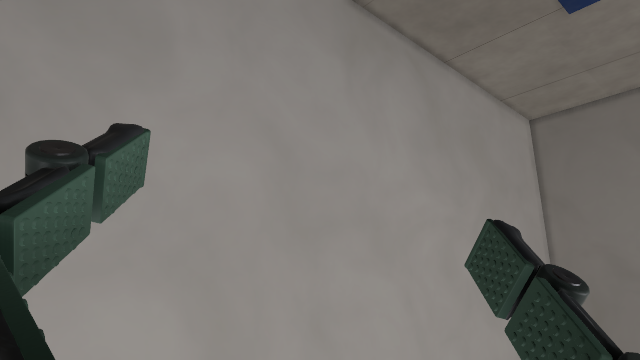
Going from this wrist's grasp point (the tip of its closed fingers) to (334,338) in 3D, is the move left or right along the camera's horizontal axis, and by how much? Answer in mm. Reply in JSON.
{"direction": "right", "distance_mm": 43}

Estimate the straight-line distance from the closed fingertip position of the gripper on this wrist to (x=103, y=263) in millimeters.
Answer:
833

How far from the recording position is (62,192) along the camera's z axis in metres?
0.107

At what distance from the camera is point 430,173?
1.770 meters

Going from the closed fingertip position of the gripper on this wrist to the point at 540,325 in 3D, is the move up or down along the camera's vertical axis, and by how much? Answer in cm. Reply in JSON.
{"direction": "down", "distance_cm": 3.6}

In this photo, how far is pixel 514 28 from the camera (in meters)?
1.808

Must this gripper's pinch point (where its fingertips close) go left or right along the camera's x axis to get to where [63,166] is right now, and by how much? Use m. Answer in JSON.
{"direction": "left", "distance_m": 0.070}

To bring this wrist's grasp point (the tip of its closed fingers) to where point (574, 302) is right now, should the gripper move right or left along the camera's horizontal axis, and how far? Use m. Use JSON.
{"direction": "right", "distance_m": 0.080}

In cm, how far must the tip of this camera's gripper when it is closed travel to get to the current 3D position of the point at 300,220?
107.0

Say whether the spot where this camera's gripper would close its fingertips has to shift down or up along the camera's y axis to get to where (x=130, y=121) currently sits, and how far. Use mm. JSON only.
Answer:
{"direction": "up", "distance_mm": 143}

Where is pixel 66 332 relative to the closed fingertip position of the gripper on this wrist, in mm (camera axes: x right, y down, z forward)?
(-480, 280, 618)

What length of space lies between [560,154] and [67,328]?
263.8 cm

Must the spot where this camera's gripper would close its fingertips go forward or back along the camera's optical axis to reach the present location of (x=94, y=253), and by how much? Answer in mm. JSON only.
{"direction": "forward", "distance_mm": 678}

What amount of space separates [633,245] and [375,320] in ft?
5.472

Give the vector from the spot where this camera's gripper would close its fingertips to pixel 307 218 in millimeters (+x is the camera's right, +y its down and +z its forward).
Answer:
(-37, 107, 1083)

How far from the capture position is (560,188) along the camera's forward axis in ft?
8.153

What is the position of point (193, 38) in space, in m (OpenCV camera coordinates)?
(-0.339, -0.380, 1.115)

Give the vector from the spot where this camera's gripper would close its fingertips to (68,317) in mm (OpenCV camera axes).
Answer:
(-481, 254, 625)

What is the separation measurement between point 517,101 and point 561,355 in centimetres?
263.6

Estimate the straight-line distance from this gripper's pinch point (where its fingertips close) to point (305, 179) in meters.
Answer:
1.111
